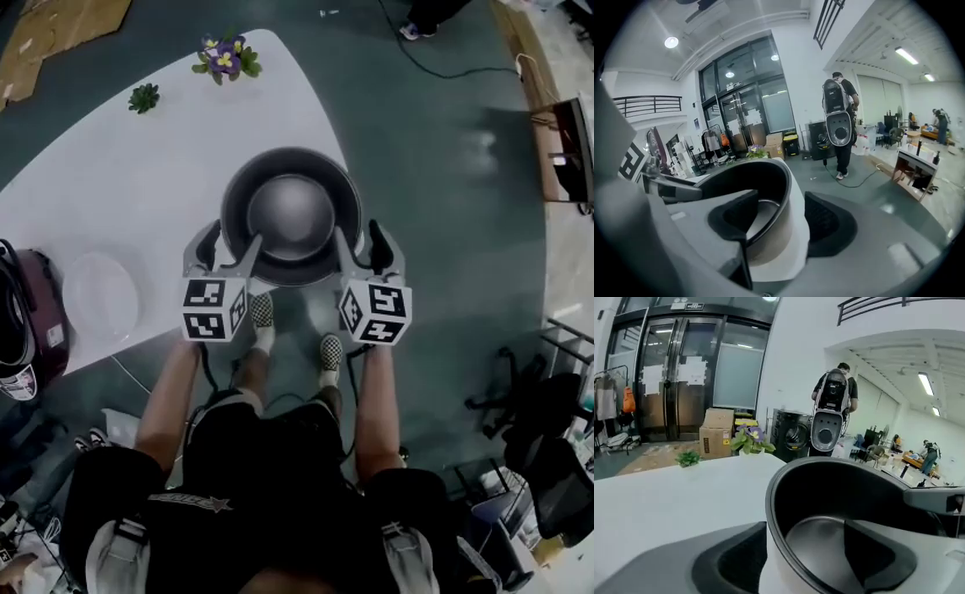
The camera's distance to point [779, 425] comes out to 2.1 m.
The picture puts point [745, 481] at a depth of 0.4 m.
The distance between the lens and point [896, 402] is 3.9 m.
